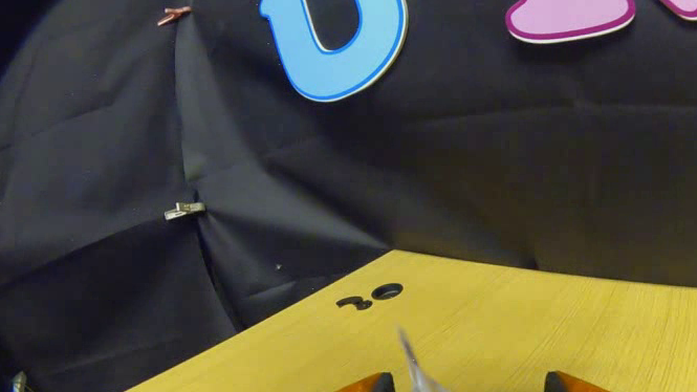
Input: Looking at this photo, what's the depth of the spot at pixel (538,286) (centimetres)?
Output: Around 37.3 cm.
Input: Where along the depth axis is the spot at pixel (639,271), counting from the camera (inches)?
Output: Around 11.1 in.
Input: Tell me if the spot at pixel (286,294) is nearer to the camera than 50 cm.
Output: Nope.
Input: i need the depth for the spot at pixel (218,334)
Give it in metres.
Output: Around 0.858 m.
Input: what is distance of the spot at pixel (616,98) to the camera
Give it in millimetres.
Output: Around 229 mm.
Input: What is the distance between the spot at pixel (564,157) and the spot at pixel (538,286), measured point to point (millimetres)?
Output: Around 200 mm.
